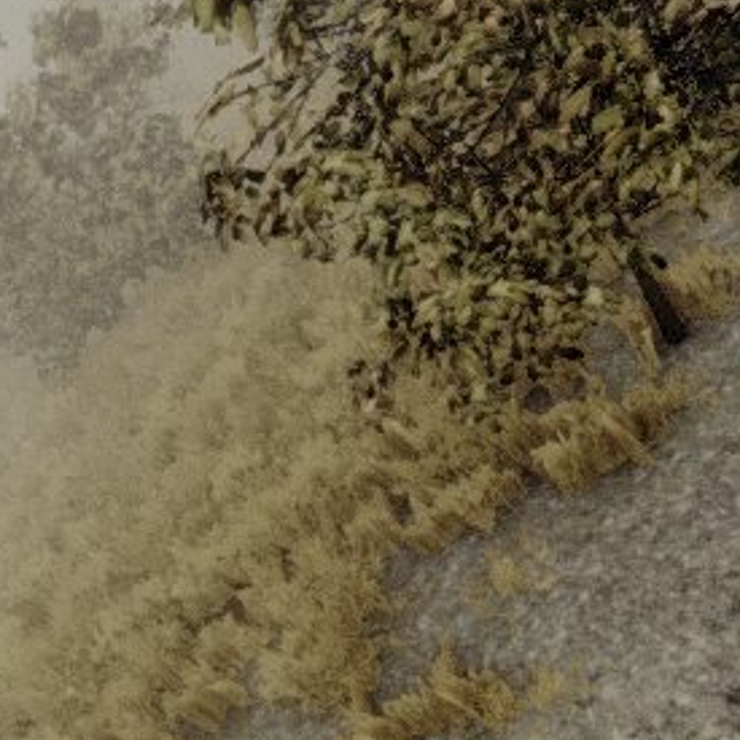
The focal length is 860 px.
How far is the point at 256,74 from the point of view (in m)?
21.6

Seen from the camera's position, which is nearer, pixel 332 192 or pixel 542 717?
pixel 332 192

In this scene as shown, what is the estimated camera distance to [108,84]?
38.1ft

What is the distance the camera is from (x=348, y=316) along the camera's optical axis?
8665 millimetres

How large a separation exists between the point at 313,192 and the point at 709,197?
4.04m

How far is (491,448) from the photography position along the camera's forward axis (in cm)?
534

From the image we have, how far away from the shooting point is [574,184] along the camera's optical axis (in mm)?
3970

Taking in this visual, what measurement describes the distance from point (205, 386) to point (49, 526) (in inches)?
109

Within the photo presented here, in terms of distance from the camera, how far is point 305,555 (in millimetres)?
5627

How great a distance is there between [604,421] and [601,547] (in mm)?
667

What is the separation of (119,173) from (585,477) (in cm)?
848

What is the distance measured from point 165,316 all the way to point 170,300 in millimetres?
583

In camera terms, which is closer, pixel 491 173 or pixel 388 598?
pixel 491 173

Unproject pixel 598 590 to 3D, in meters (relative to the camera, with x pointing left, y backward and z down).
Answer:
(-1.17, -4.27, 1.14)

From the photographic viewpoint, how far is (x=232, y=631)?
19.9 ft

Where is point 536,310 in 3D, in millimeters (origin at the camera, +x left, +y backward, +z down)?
(-760, -4118, -228)

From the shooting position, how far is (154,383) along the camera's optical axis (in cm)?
1092

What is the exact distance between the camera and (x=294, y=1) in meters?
4.77

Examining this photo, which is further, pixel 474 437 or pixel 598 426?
pixel 474 437

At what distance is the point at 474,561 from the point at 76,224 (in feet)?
27.7

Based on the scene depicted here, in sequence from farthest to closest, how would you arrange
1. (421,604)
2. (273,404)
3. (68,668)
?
(273,404), (68,668), (421,604)

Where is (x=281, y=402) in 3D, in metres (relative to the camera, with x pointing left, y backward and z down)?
(0.82, -7.98, 0.36)

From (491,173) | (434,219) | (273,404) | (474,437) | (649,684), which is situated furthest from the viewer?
(273,404)
